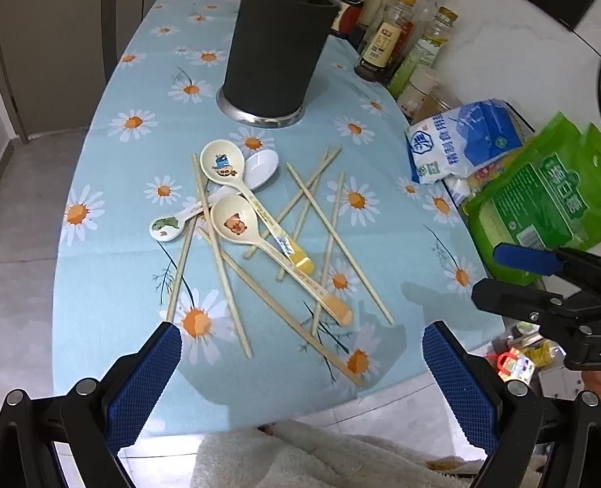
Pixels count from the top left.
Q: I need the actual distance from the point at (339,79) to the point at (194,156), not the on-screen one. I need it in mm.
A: 321 millimeters
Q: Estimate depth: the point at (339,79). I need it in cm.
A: 46.6 centimeters
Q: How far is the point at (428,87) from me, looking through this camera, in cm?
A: 40.0 centimeters
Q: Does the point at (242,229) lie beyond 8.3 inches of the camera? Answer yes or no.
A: Yes
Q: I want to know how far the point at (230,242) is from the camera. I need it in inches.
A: 10.2 inches
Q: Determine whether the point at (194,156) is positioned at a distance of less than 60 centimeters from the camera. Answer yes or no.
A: Yes
